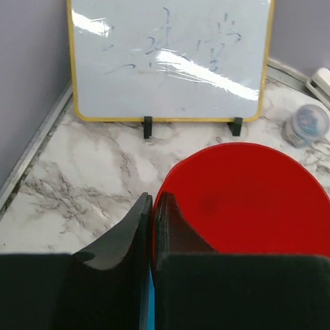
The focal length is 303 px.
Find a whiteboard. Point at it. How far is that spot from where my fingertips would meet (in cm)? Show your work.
Where the fingertips would meet: pixel (157, 199), depth ≈ 14.9 cm
Whiteboard: pixel (169, 46), depth ≈ 44.8 cm
Ahead = object depth - fingertip depth = 44.8 - 14.9 = 29.9 cm
Right of the fingertips ≈ 0.4 cm
Down from the fingertips ≈ -19.1 cm
Total distance = √(ahead² + right² + down²) = √(29.9² + 0.4² + (-19.1)²) = 35.5 cm
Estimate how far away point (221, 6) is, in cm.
43.8
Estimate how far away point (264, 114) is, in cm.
53.3
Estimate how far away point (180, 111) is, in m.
0.480
